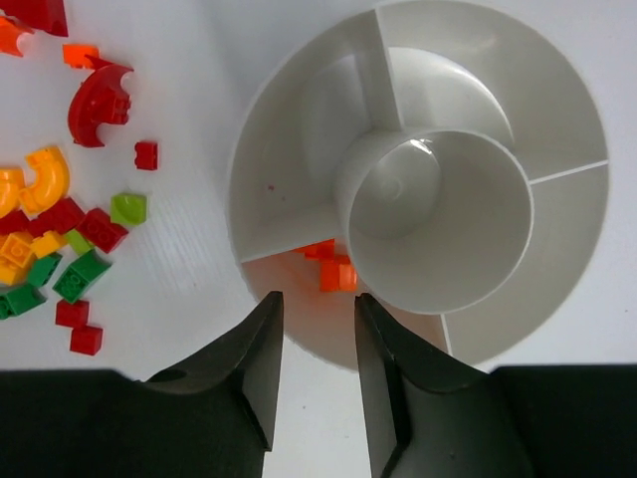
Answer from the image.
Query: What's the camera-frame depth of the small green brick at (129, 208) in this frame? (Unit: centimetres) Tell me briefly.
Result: The depth is 23.1 cm.
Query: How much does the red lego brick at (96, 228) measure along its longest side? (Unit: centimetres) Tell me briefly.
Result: Looks like 2.6 cm.
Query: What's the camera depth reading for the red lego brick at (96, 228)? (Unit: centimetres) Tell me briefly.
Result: Looks like 23.4 cm.
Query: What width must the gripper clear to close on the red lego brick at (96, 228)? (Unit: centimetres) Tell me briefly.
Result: Roughly 1.7 cm.
